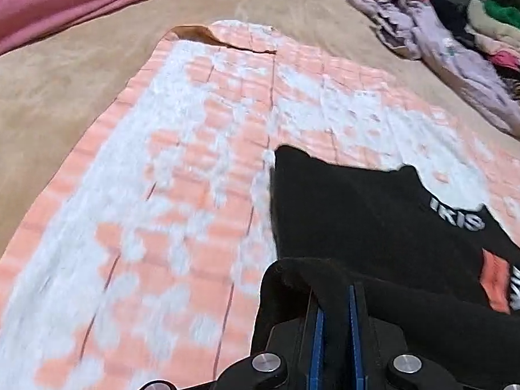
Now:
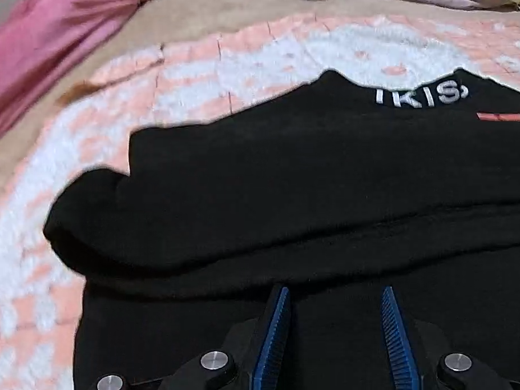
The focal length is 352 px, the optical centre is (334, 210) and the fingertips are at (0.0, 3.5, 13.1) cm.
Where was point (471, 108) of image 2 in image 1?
[479, 241]
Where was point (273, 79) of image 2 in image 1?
[365, 140]
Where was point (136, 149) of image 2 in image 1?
[284, 165]
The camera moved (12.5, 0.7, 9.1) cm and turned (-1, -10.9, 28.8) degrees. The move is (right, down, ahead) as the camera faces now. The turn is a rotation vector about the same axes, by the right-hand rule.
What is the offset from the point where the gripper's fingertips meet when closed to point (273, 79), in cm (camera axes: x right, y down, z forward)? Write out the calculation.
Same point in image 1: (365, 140)
Lens distortion: small
With the camera's turn undone = (365, 140) rotated by (1, 10.9, -28.8) degrees = (391, 109)
Parallax in x = 391 − 273 = 118 px
Pixels from centre = 391 − 334 = 57 px
Depth = (focal length × move right − pixels from centre × move ahead) / parallax = (352 × 12.5 − 57 × 9.1) / 118 = (4400 − 518.7) / 118 = 3881.3 / 118 = 32.9 cm
Right of the camera ≈ -6.1 cm
Down from the camera ≈ -13.0 cm
Offset = (right, down, depth) − fingertips = (-6.1, -13.0, 32.9) − (0.0, 3.5, 13.1) = (-6.1, -16.5, 19.8) cm
Between the fingers? no
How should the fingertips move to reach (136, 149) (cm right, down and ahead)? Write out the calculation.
Same point in image 1: (284, 165)
Lens distortion: too large to triangulate
Depth by eye ≈ 19.4 cm
Right of the camera ≈ -12.5 cm
Down from the camera ≈ -3.9 cm
Offset = (right, down, depth) − fingertips = (-12.5, -3.9, 19.4) − (0.0, 3.5, 13.1) = (-12.5, -7.4, 6.3) cm
Between the fingers? no
